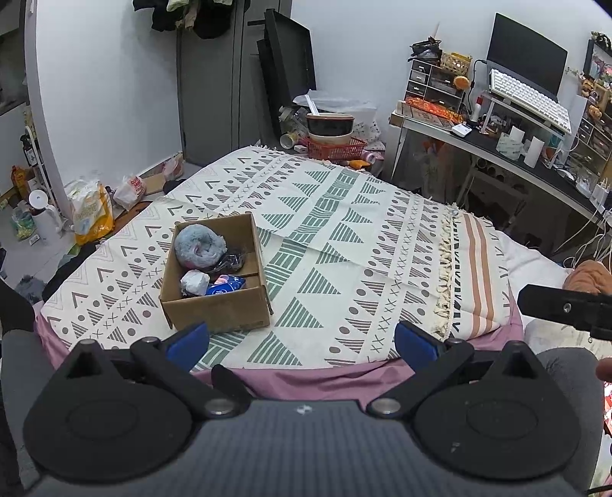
Distance to the surface at (483, 203) exceeds distance to the patterned blanket @ (344, 237) by how much? Answer in a sentence.

Depth difference is 498 mm.

Find the depth of the cardboard box @ (220, 283). Answer in a sentence.

The cardboard box @ (220, 283) sits about 484 mm away.

Identify the one closer to the camera: the surface at (260, 300) or the surface at (191, 169). Answer in a sentence.

The surface at (260, 300) is in front.

So how far away from us is the surface at (320, 371) in this picture? Answer in a sentence.

That's 398 mm.

